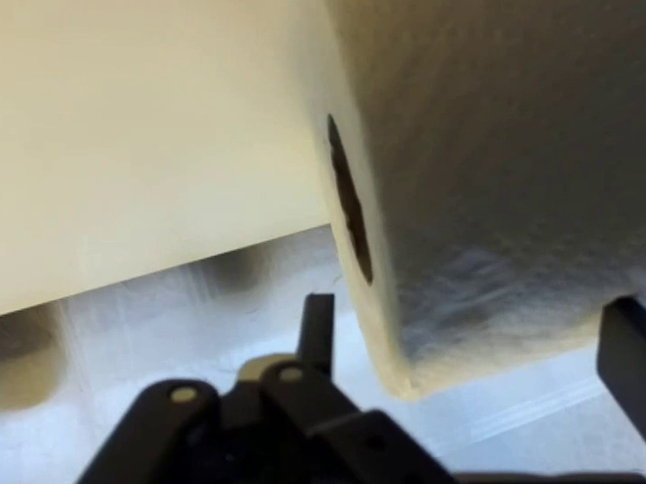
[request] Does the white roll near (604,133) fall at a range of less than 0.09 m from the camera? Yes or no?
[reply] no
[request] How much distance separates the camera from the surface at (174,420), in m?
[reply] 0.106 m
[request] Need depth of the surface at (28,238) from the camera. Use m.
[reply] 0.214 m
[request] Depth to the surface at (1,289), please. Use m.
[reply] 0.232 m
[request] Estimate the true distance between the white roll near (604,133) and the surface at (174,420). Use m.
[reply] 0.096 m
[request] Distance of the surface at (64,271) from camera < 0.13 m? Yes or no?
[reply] no
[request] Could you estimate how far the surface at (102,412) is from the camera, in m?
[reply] 0.248 m
